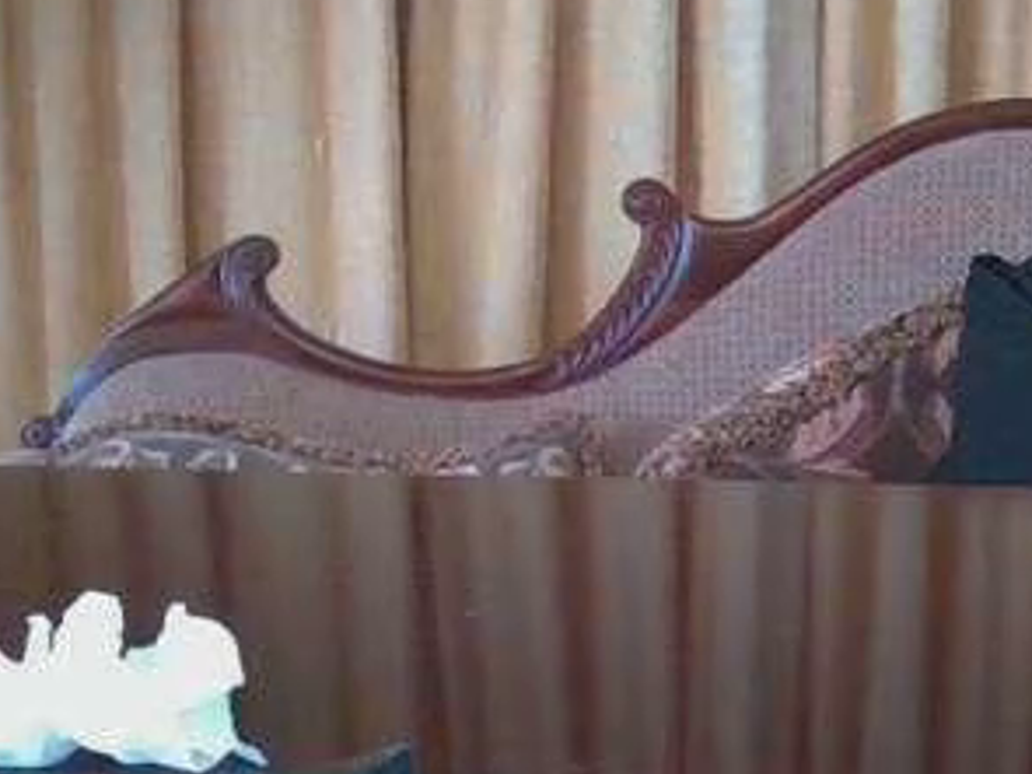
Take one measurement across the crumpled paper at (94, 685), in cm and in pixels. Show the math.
True size ≈ 4.4 cm
Endpoints: (93, 749), (96, 591)
Size in the image = sqrt((96 - 93)^2 + (749 - 591)^2) = 158 px
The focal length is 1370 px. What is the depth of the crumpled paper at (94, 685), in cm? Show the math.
Depth = focal length * true size / size in the image = 1370 * 4.4 / 158 = 38.2 cm
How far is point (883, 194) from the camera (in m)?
1.787
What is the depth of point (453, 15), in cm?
232.8
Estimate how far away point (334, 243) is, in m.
2.389
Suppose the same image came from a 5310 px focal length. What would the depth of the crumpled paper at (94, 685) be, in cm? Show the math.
Depth = focal length * true size / size in the image = 5310 * 4.4 / 158 = 147.9 cm
